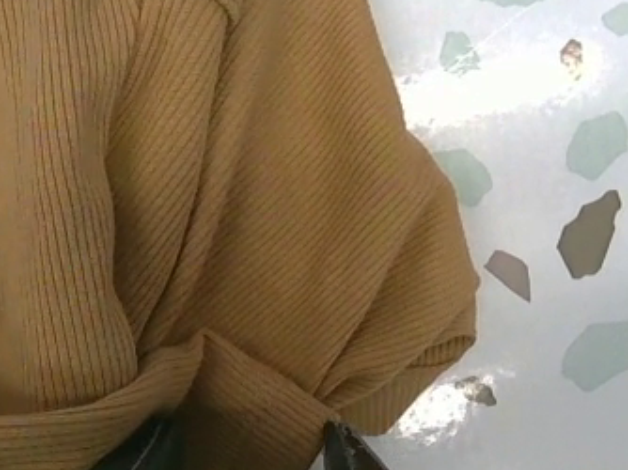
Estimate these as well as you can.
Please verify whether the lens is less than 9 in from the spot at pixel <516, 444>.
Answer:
yes
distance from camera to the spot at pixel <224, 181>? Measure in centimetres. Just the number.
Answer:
13.4
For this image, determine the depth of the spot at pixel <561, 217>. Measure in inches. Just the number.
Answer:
6.6
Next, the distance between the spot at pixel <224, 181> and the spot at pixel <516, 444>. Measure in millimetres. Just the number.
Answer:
94
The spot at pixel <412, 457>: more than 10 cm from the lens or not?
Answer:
yes
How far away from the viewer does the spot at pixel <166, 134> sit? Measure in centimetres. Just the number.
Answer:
12.5
